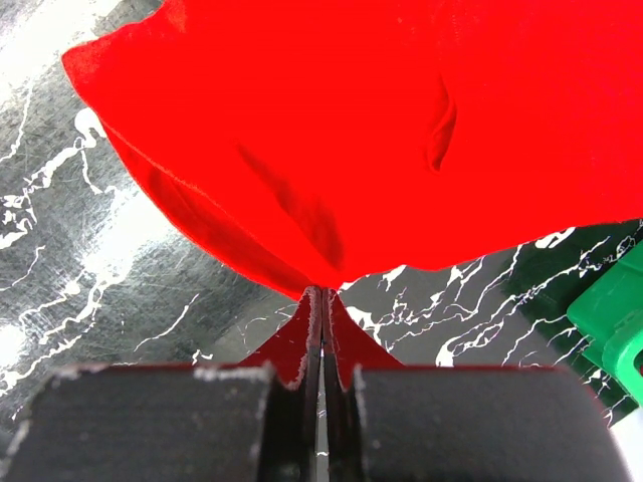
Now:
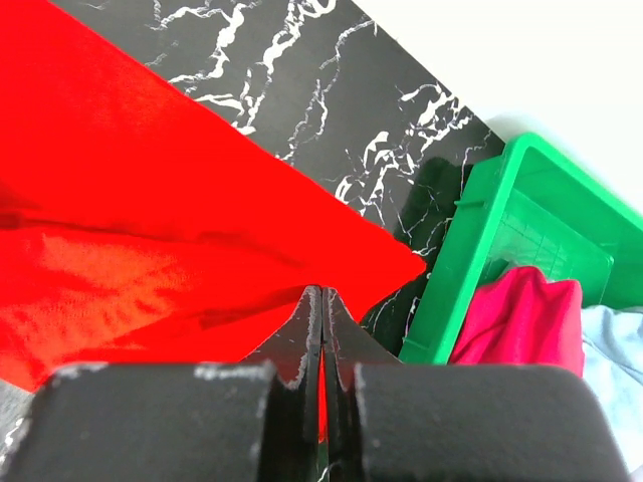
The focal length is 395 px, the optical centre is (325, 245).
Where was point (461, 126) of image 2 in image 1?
out of view
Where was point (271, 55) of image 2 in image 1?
out of view
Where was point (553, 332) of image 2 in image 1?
out of view
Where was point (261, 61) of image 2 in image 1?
out of view
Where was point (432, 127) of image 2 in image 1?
out of view
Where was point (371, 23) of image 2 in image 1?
out of view
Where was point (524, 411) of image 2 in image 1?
on the gripper
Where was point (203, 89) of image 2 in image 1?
out of view
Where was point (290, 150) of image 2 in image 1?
out of view
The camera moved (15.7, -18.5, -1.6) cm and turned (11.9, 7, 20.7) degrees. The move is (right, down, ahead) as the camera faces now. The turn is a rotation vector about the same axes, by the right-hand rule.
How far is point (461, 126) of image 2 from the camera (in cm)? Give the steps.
In image 1: out of view, so can't triangulate
Depth by eye ~ 35.2 cm
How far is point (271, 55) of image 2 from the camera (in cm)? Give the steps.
In image 1: out of view, so can't triangulate
Depth by eye ~ 28.7 cm
